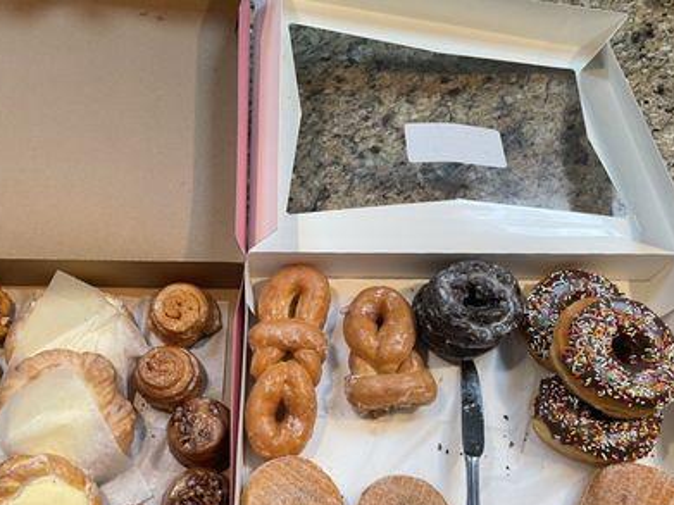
How far is the donut at pixel [617, 357] from where the picture was taken? Report lengths in inches. Round it. Leave out the unit. 41
Need depth of the glazed twist donut at pixel [385, 355] from the camera. Report lengths in inches. Round it. Leave out the unit. 42
How much distance separates the camera from the surface at [626, 130]? Report lengths in inches. Round it. Leave out the unit. 45
